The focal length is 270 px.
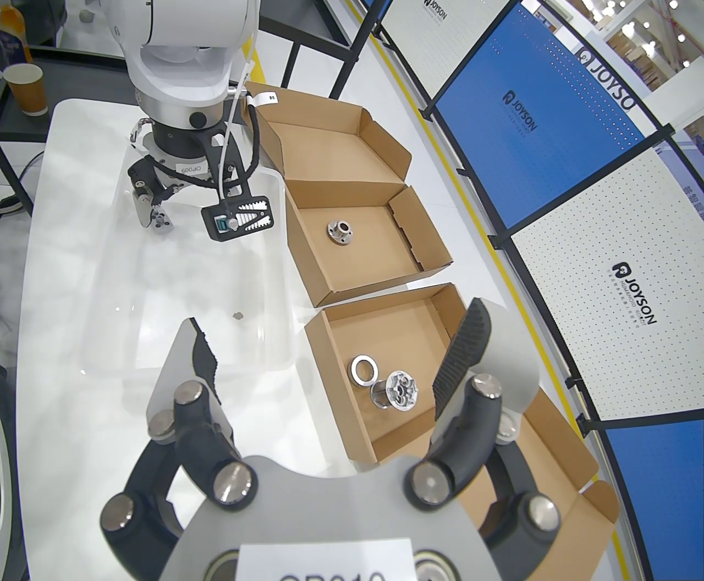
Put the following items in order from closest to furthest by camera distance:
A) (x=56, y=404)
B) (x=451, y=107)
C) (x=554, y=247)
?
(x=56, y=404)
(x=554, y=247)
(x=451, y=107)

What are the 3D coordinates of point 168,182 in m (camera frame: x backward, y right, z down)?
(-0.305, -0.211, -0.121)

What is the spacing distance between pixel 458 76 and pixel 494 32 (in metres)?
0.32

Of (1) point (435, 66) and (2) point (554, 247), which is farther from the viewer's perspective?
(1) point (435, 66)

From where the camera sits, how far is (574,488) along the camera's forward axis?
0.42m

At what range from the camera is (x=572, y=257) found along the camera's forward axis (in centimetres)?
133.7

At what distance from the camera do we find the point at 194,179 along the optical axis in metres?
0.29

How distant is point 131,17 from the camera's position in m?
0.15

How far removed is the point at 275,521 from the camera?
0.05m

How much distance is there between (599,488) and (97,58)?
4.799ft

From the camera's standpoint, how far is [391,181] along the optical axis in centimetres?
60.5

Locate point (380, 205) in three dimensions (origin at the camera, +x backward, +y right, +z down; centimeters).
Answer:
(-65.8, 8.2, -19.5)

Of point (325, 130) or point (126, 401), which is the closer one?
point (126, 401)

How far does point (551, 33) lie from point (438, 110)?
0.75m

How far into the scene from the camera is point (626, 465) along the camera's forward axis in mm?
1152

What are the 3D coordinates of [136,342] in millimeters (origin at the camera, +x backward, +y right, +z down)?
(-304, -246, 67)

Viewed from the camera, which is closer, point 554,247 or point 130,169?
point 130,169

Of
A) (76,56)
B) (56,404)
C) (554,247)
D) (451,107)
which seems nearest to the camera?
(56,404)

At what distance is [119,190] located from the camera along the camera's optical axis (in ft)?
1.10

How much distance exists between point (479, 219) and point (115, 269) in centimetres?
175.2

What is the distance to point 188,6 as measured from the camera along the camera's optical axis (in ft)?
0.53

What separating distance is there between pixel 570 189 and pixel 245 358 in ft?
5.78

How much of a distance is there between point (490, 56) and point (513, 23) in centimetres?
21.4
